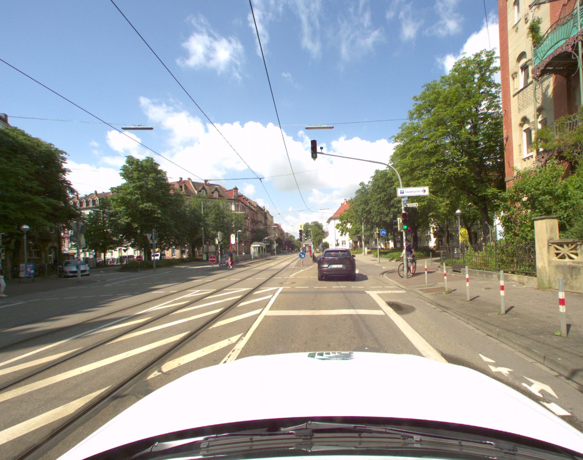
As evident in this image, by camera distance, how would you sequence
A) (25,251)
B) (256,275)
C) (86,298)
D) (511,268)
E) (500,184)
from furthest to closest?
(25,251)
(500,184)
(256,275)
(86,298)
(511,268)

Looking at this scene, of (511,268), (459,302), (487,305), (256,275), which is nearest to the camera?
(487,305)

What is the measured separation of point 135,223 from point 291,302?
105ft

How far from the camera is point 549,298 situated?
588cm

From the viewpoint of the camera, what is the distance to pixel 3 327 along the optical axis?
7089 millimetres

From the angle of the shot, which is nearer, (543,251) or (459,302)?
(459,302)

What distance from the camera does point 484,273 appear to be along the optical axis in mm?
9966

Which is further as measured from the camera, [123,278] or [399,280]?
[123,278]

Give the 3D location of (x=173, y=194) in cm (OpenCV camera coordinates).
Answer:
(-1683, -494, 4425)

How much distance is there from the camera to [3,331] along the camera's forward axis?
6.66 metres

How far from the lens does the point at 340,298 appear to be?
8.25 m

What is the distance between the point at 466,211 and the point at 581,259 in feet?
136

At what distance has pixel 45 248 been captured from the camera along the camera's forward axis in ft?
147

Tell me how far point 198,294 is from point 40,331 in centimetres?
447

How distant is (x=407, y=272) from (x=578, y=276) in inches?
282

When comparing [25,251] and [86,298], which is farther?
[25,251]

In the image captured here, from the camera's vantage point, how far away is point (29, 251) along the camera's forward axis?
42.4 m

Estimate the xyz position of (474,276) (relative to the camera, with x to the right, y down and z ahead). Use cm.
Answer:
(743, 184, 1044)

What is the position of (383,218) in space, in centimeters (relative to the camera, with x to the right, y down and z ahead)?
(1087, -136, 3171)

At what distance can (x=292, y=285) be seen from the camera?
1159cm

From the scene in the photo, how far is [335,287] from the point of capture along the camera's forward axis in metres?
10.4

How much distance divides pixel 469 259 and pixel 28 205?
37368 millimetres

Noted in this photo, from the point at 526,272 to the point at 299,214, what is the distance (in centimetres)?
1949
